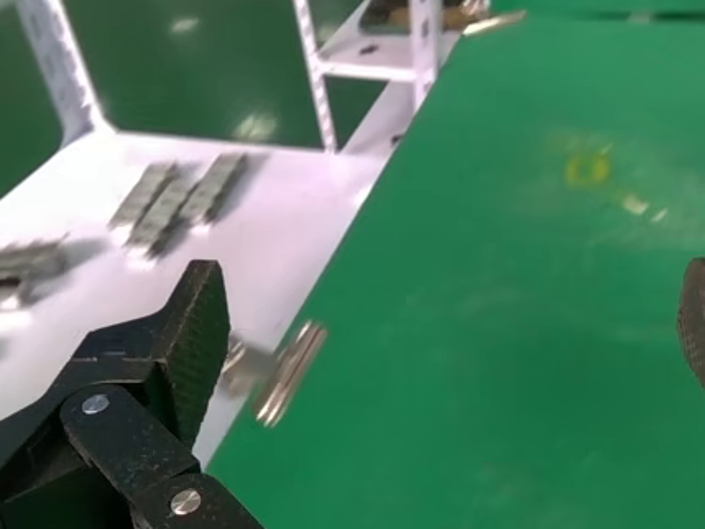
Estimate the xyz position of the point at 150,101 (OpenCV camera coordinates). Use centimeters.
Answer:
(-75.1, -61.5, 270.6)

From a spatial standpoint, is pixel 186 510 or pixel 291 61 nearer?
pixel 186 510

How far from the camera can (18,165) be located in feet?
8.315

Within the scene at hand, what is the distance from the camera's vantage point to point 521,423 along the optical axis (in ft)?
1.274

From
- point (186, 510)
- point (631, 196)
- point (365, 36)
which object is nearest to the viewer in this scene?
point (186, 510)

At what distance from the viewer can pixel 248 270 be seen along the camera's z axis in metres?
0.691

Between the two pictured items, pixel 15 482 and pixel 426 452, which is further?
pixel 426 452

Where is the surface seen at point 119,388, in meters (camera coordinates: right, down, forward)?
(-0.036, 0.019, 0.116)

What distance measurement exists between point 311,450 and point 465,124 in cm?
34.3

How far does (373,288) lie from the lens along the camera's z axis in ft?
1.577

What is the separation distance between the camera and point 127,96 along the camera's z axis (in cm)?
275.5

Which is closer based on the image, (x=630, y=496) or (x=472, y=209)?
(x=630, y=496)

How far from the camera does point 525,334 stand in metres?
0.434

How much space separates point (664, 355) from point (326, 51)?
62.34 inches

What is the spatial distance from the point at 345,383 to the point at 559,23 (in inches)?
20.41

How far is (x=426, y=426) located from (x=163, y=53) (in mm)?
2896

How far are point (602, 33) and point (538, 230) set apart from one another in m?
0.333

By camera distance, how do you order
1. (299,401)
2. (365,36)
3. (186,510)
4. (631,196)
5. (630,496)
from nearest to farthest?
1. (186,510)
2. (630,496)
3. (299,401)
4. (631,196)
5. (365,36)

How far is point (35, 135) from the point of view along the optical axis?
2.673 meters

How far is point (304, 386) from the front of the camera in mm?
426

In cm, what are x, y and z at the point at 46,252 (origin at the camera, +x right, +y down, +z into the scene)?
(-29.7, -1.3, 72.0)

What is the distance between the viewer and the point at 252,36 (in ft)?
9.894

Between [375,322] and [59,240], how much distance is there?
0.448 metres
